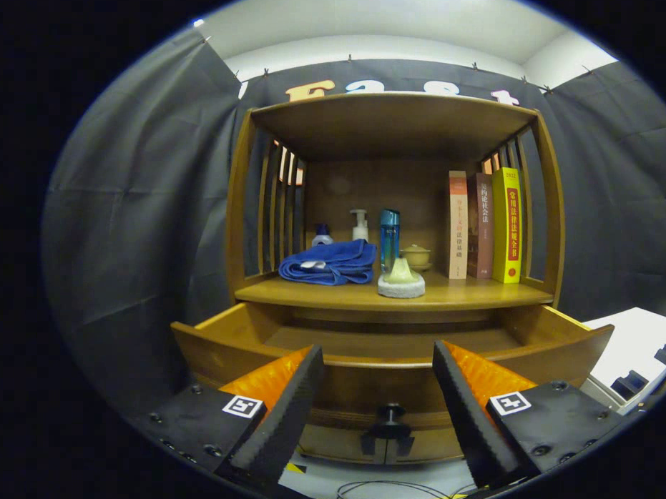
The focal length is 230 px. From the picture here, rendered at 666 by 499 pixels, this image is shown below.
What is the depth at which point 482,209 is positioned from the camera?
17.70 inches

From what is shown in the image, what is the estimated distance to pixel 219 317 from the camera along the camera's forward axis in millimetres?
314

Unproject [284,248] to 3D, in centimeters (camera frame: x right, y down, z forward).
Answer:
(-12.7, -0.4, 59.8)

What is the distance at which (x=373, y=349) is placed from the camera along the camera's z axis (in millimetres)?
403

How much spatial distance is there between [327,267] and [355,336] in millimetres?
181

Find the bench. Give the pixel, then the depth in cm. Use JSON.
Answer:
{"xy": [340, 293], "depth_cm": 39.3}

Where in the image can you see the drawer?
(390,361)

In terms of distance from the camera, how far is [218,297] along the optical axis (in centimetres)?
103.8

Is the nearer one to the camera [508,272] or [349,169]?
[508,272]

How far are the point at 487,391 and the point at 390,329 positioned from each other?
1.467 feet

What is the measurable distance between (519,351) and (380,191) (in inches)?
24.54

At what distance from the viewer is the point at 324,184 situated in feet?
2.387

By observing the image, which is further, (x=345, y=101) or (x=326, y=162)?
(x=326, y=162)

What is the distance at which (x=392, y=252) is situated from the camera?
621 mm

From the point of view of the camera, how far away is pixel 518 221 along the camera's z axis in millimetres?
369

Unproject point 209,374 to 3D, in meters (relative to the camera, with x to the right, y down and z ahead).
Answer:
(-0.170, 0.178, 0.228)

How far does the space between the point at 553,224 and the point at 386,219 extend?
0.419m

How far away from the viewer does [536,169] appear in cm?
76.9

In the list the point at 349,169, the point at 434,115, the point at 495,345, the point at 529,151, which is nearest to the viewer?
the point at 495,345
